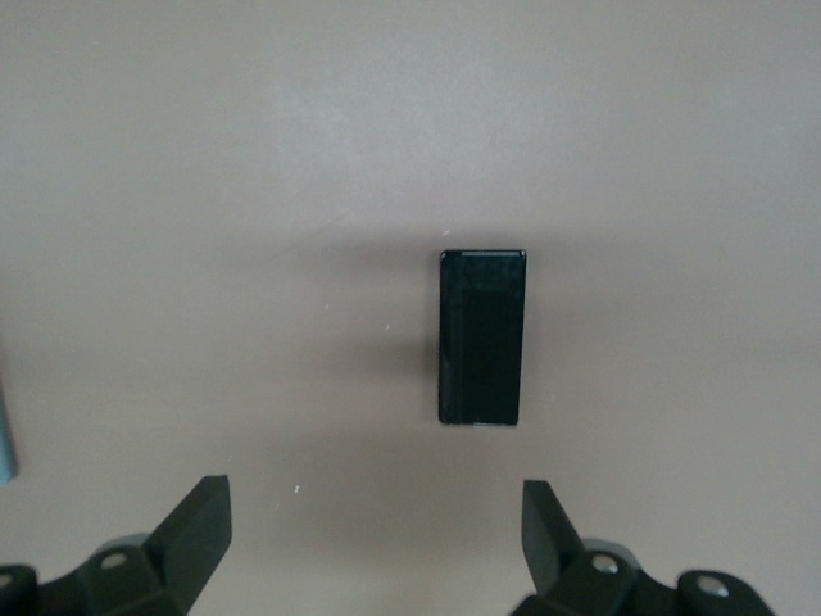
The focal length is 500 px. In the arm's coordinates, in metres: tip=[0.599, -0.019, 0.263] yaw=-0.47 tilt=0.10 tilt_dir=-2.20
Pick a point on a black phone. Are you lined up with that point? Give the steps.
Black phone: at (480, 281)
Going straight down, the gripper lands at: (403, 311)
Gap right in the picture ≈ 0.065 m
Gap up in the picture ≈ 0.027 m
Picture right, in the arm's axes = (cos(yaw), sin(yaw)) = (cos(-0.47), sin(-0.47)) = (0.892, -0.453)
Picture up, in the arm's axes = (-sin(yaw), cos(yaw)) = (0.453, 0.892)
Move = gap right · picture right + gap up · picture up = 0.065 · (0.892, -0.453) + 0.027 · (0.453, 0.892) = (0.070, -0.005) m
Target = tip + move = (0.599, -0.019) + (0.070, -0.005) = (0.669, -0.024) m
Length of the move = √(0.070² + (-0.005)²) = 0.070 m
Lined up (within 0.02 m)? 0.070 ≥ 0.02, so no
